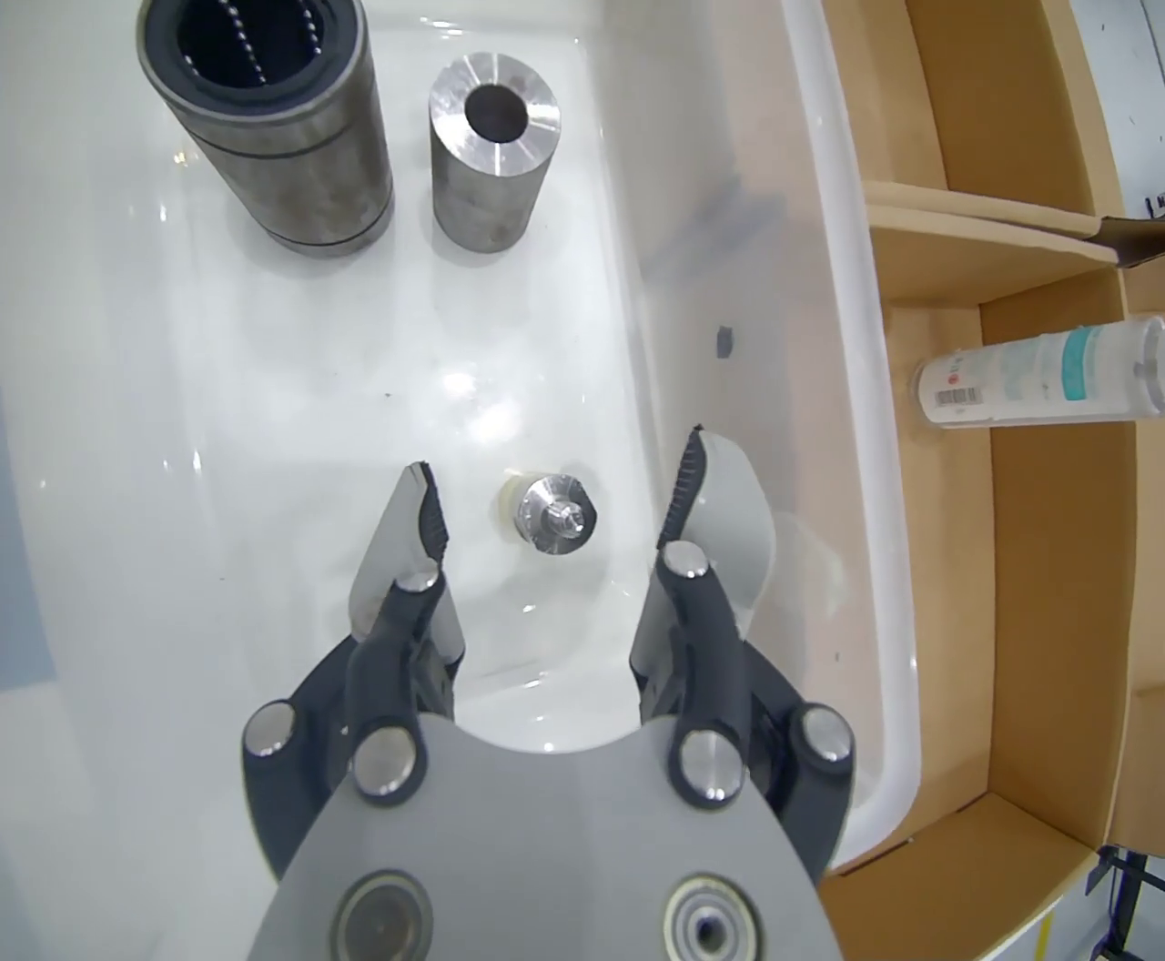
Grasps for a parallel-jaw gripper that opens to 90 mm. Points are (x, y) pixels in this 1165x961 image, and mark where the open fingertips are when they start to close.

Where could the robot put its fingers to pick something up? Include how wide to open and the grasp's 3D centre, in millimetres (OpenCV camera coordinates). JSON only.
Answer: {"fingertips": [[507, 561], [573, 450]], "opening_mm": 47, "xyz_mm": [-8, 15, 159]}

